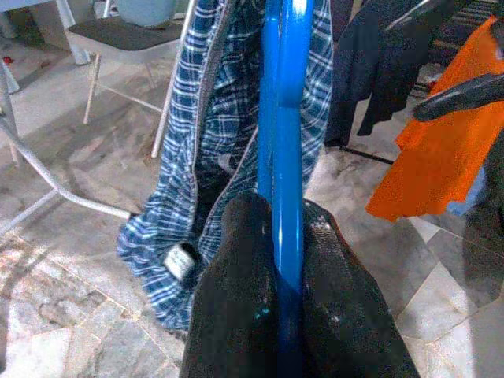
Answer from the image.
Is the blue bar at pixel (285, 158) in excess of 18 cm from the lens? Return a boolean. false
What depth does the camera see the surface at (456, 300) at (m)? 0.94 m
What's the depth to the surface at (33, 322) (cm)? 81 cm
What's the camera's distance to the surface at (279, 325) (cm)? 6 cm
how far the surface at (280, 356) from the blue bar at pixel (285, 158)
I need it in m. 0.04 m
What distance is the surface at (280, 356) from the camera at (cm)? 6 cm
